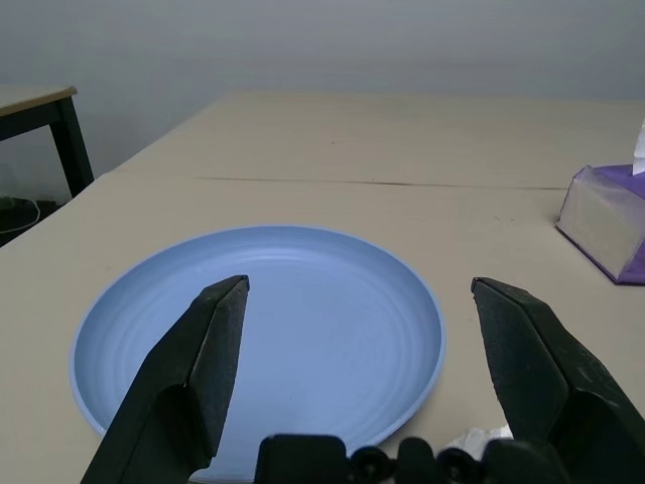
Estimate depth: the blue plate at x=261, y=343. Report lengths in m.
Around 0.221 meters
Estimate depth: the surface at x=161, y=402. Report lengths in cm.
Around 7.3 centimeters
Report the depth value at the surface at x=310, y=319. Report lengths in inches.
Around 9.4 inches
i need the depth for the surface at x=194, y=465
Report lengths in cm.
Around 8.4 centimeters
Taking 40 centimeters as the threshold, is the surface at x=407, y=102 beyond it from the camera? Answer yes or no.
Yes
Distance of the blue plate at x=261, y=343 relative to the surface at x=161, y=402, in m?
Around 0.150 meters
